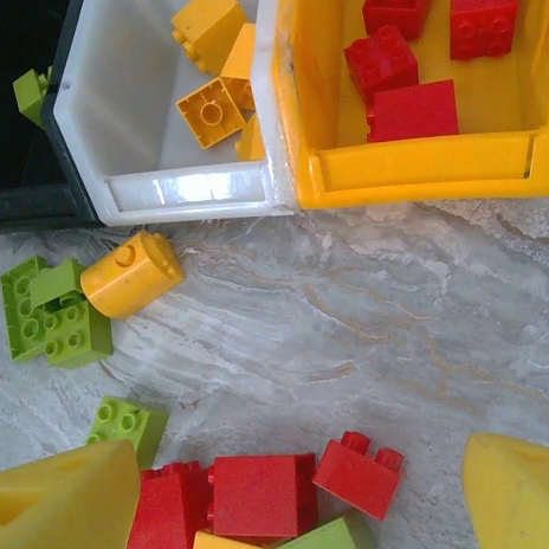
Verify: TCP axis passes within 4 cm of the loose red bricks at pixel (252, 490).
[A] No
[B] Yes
[A]
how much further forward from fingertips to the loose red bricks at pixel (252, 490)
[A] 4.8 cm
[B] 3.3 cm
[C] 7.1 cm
[C]
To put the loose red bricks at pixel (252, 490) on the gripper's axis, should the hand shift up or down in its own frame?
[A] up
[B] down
[B]
